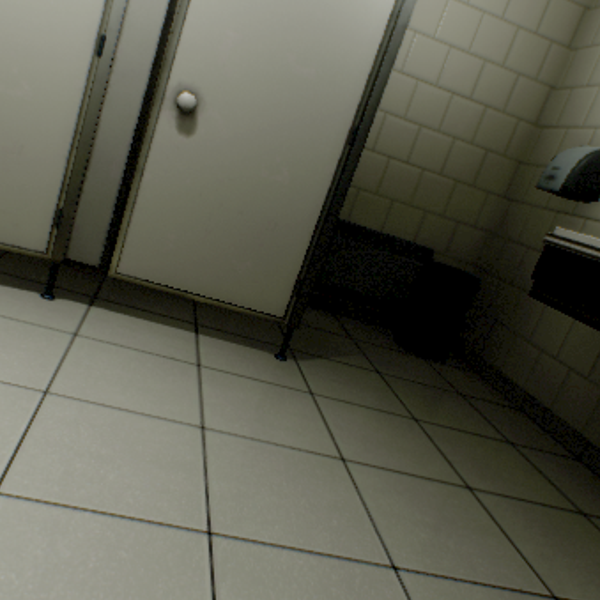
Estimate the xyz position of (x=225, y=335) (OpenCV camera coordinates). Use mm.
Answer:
(-374, 172, 2761)

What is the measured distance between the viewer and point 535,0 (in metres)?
3.63

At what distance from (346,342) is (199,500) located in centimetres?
200

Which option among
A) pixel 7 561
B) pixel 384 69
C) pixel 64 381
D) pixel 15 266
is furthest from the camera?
pixel 15 266

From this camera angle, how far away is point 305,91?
7.74ft

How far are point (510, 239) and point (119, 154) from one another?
2.63 metres

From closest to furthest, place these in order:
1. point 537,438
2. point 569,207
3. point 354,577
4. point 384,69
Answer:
point 354,577, point 384,69, point 537,438, point 569,207

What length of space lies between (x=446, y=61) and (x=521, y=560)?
116 inches

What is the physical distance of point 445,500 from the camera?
1959mm

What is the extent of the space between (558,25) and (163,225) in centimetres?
293

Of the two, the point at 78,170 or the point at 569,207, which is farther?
the point at 569,207

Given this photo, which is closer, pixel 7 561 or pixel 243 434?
pixel 7 561

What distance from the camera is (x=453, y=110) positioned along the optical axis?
373 cm

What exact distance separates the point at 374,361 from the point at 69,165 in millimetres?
1881

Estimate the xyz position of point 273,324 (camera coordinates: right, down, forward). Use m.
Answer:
(-0.16, 0.14, 3.21)

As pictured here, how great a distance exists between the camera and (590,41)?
142 inches

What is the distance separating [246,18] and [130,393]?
1.52 m

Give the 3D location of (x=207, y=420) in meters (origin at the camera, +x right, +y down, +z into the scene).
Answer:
(-0.32, 0.40, 1.89)

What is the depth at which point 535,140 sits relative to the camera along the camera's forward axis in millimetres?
3866

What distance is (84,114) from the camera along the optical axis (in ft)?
7.23

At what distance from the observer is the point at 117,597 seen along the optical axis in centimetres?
109

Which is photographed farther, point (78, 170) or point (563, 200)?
point (563, 200)

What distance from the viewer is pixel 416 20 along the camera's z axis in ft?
11.5
